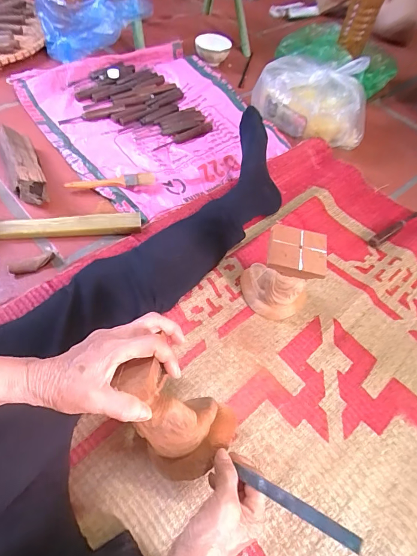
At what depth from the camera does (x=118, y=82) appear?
0.91 meters

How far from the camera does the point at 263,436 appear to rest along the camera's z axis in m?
0.49

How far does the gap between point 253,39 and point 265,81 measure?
34.9 centimetres

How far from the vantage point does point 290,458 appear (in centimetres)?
48.6

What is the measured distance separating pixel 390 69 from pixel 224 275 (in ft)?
2.70

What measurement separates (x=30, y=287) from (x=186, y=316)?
26.6 cm

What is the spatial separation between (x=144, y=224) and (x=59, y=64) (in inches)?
22.61

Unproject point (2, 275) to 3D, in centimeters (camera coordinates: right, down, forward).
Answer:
(-35.1, -0.4, 59.4)

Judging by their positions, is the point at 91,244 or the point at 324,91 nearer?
the point at 91,244

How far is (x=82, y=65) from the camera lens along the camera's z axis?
0.92 meters

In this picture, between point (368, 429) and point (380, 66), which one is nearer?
point (368, 429)

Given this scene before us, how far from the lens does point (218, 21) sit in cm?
119.3

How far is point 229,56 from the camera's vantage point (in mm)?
1025

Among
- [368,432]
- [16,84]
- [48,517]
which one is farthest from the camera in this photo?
[16,84]

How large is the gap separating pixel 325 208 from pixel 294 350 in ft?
1.10

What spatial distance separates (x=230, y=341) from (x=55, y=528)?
325mm

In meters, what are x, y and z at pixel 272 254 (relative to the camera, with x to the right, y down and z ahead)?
(0.084, -0.030, 0.459)

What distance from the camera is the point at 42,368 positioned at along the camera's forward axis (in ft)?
1.06

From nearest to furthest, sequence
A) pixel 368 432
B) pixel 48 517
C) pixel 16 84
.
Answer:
pixel 48 517
pixel 368 432
pixel 16 84

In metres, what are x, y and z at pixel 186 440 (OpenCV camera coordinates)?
(-0.025, 0.182, 0.393)

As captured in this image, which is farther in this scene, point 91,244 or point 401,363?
point 91,244

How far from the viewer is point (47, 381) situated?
1.044 feet

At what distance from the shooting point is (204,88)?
91.8 centimetres
